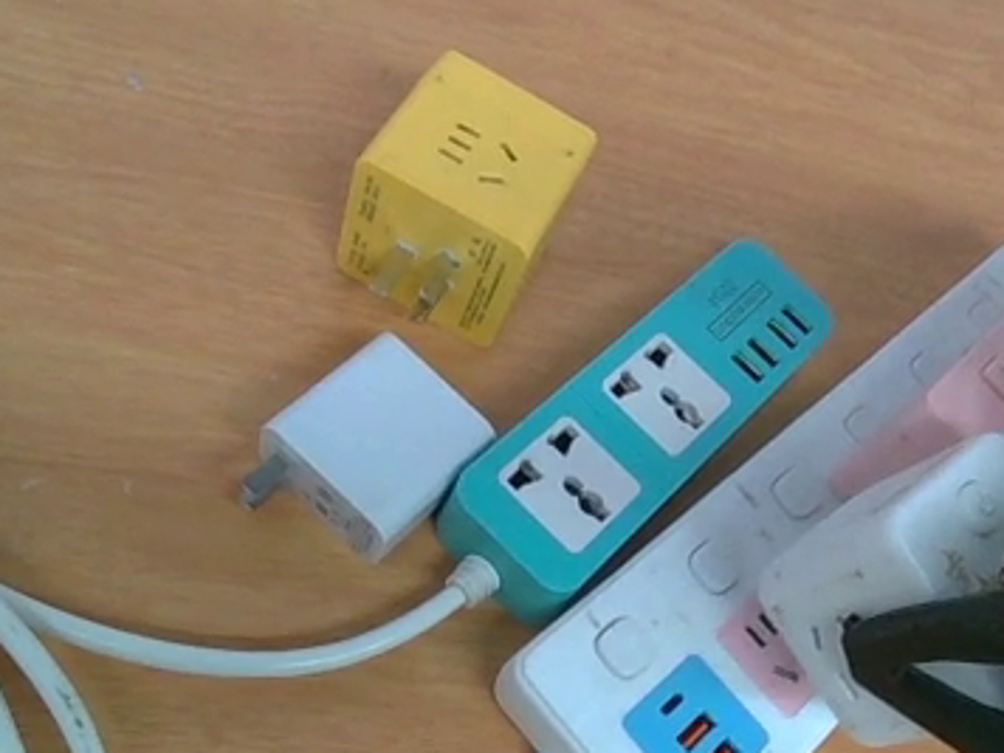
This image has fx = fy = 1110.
Does the plug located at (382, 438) have a width below 4 centimetres? (yes/no) No.
Is the width of the adapter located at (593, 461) greater than 6 centimetres? (yes/no) No.
If the plug were picked up and set down at the adapter, which way would it have moved across the image: left or right? right
